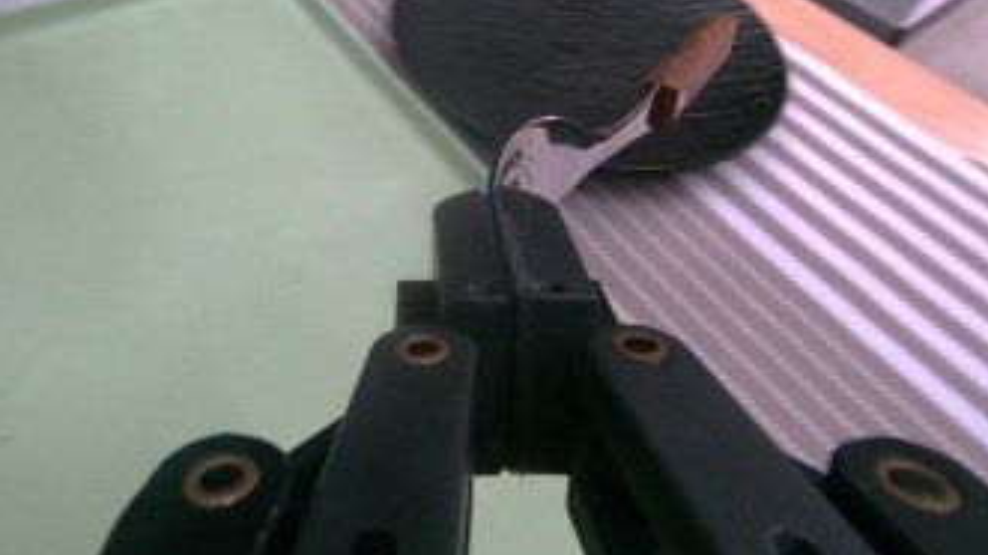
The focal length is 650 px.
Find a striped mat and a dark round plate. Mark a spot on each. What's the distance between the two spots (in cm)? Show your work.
Striped mat: pixel (843, 255), depth ≈ 28.5 cm
Dark round plate: pixel (574, 31), depth ≈ 36.3 cm
Gap in the image plane ≈ 15.7 cm
Depth gap = 36.3 − 28.5 = 7.8 cm
Distance = √(gap in the image plane² + depth gap²) = √(15.7² + 7.8²) = 17.5 cm
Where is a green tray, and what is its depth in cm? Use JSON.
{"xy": [97, 195], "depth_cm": 26.9}
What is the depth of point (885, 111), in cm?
35.9
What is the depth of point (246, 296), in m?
0.244
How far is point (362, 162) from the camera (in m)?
0.292
